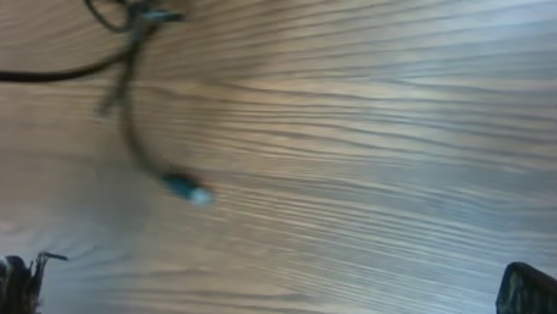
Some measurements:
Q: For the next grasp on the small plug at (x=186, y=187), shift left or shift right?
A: Left.
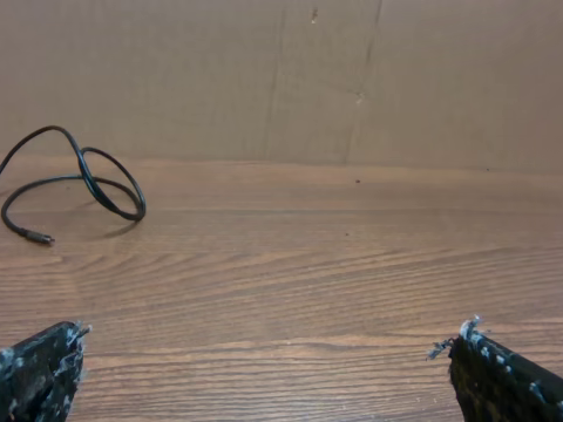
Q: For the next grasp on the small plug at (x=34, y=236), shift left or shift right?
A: Left.
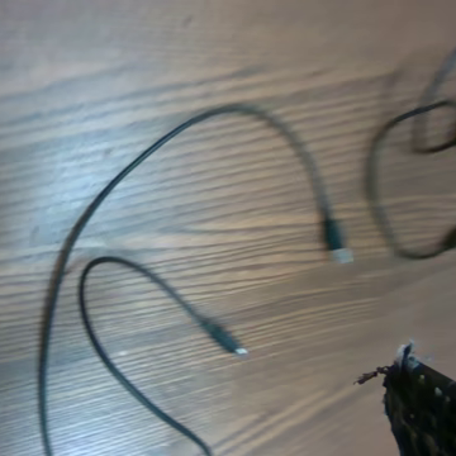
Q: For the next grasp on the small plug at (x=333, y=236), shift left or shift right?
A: Right.
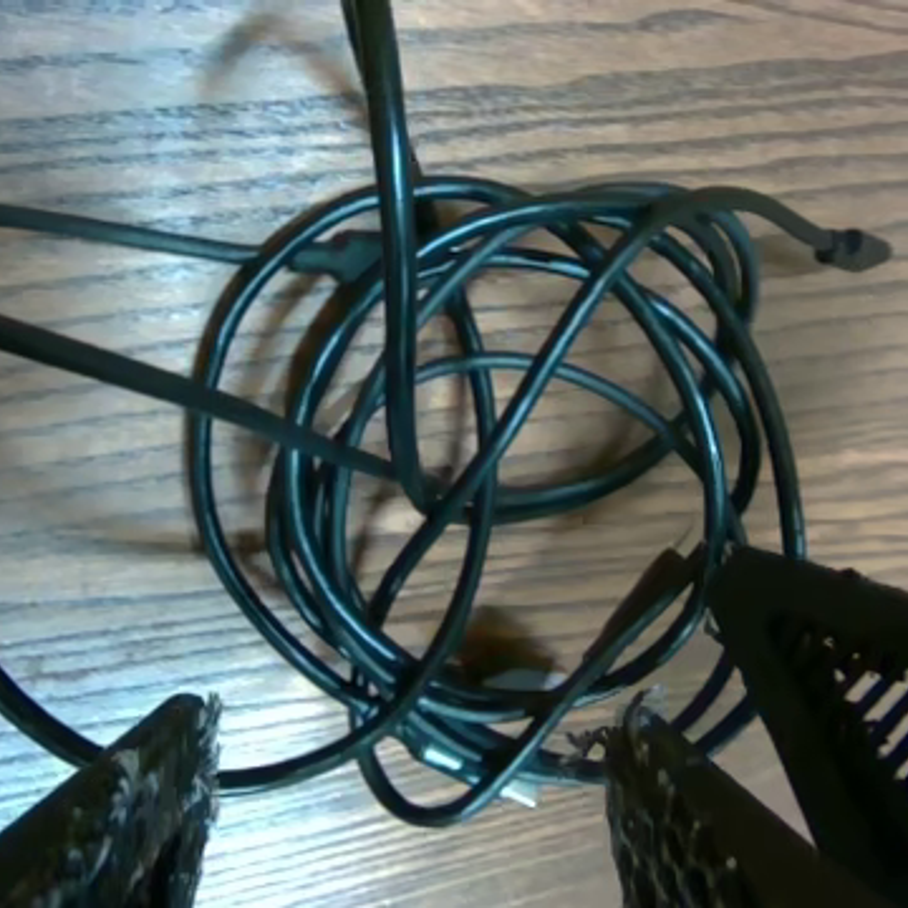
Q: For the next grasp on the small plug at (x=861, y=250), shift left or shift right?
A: Right.
